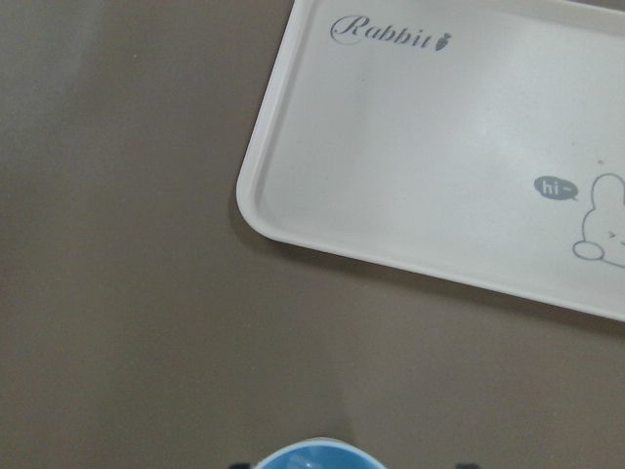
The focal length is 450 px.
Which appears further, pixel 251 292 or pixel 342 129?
pixel 342 129

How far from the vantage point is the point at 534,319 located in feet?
0.893

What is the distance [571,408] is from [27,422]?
31.3 cm

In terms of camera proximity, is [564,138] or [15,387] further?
[564,138]

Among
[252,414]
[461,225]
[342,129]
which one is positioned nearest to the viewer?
[252,414]

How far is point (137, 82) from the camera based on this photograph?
12.73 inches

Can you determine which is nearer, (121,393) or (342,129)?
(121,393)

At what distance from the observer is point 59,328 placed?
275mm

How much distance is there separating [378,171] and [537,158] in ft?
0.350

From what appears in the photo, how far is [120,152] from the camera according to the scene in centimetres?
30.8

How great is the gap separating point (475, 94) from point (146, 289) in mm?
256

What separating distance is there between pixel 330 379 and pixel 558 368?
13.4cm

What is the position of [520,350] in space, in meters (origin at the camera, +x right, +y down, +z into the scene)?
(0.123, 0.069, 0.267)

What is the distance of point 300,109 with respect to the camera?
0.314 m

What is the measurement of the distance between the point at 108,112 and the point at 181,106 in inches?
2.00

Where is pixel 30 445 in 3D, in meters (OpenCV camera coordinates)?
(-0.161, 0.121, 0.256)

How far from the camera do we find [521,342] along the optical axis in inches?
10.58

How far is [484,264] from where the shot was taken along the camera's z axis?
281 millimetres

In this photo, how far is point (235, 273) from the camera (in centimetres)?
28.3

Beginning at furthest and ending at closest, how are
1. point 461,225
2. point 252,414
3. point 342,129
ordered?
point 342,129, point 461,225, point 252,414

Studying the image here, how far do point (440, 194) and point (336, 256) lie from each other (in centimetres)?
8.0

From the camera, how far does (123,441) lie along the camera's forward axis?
10.10 inches

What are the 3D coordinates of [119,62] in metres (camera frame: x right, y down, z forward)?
(-0.141, -0.125, 0.328)
